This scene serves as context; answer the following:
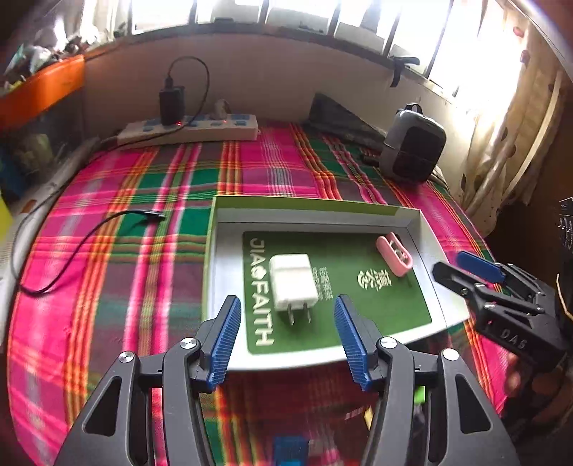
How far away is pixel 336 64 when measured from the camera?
341mm

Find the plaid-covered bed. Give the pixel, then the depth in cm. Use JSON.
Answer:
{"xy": [143, 251], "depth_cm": 18.2}

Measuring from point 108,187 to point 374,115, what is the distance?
55.7 centimetres

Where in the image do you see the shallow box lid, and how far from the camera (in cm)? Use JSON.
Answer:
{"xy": [412, 217], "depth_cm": 25.1}

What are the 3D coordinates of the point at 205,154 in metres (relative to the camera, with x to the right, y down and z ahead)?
(-0.123, -0.135, 0.302)

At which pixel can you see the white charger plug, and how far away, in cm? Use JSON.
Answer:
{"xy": [292, 283], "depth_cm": 16.8}

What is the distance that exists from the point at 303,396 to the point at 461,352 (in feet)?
0.62

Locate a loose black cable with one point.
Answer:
(37,293)

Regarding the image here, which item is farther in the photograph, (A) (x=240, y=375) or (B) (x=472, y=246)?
(B) (x=472, y=246)

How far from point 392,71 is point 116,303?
24.91 inches

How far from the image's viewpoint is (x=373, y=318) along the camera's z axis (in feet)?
0.60

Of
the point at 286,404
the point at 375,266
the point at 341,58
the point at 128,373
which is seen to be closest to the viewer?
the point at 128,373

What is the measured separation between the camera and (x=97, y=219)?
7.48 inches

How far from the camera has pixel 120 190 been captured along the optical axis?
22.6 cm

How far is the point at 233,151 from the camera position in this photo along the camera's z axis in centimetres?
31.9

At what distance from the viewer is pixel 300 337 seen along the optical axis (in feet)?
0.53

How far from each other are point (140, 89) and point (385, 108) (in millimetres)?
554

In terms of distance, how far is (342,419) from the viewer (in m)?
0.12

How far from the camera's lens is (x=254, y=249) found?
0.675 ft

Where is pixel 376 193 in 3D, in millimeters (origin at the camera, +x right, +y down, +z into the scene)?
(140, -79, 319)

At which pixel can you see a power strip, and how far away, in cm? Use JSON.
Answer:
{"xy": [190, 129], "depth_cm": 30.7}

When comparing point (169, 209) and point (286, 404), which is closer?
point (286, 404)
